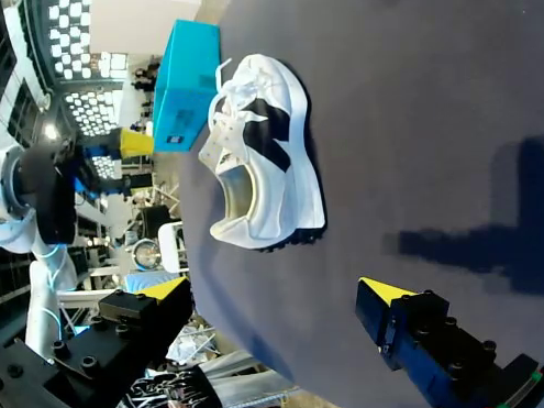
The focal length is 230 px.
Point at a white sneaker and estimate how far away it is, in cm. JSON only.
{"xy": [255, 153], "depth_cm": 24.4}
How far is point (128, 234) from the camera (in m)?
2.98
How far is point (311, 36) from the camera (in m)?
0.26
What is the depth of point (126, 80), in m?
5.16
